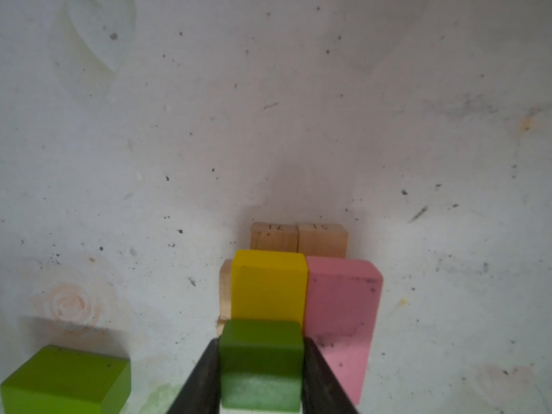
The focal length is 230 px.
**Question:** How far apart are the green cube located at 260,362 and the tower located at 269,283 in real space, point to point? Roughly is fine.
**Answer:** roughly 26mm

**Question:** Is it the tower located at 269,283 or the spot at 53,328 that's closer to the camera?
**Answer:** Should be the tower located at 269,283.

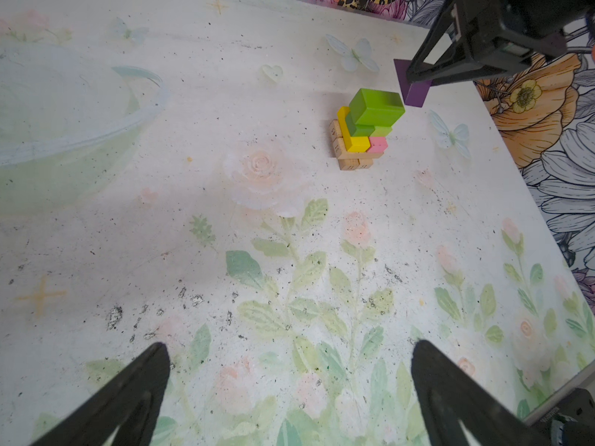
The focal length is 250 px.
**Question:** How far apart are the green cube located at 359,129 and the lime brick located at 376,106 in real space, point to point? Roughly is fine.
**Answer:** roughly 33mm

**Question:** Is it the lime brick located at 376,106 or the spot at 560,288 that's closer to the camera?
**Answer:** Should be the lime brick located at 376,106.

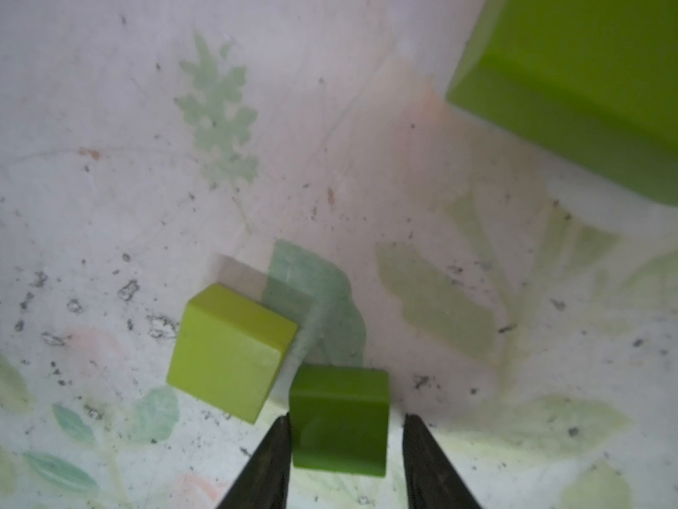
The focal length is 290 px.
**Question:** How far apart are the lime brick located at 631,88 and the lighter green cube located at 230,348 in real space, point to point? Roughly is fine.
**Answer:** roughly 96mm

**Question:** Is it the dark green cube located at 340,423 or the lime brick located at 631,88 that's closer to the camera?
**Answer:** Should be the lime brick.

